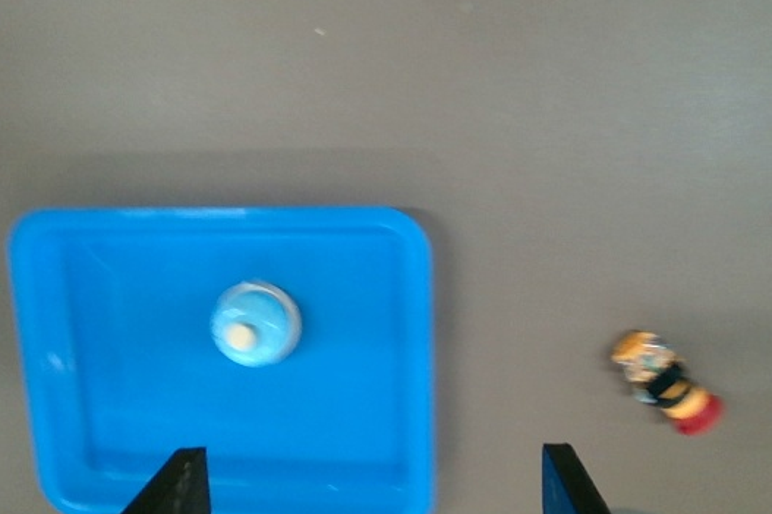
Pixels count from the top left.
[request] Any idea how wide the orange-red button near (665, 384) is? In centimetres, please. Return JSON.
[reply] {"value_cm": 4.0}
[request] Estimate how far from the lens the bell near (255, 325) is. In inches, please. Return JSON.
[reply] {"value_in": 16.5}
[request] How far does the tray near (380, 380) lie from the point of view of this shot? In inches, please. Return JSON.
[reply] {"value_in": 17.9}
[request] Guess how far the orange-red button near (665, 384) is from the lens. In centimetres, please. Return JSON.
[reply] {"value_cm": 40.3}
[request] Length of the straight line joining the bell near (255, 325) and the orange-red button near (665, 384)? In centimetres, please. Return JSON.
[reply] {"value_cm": 30.0}
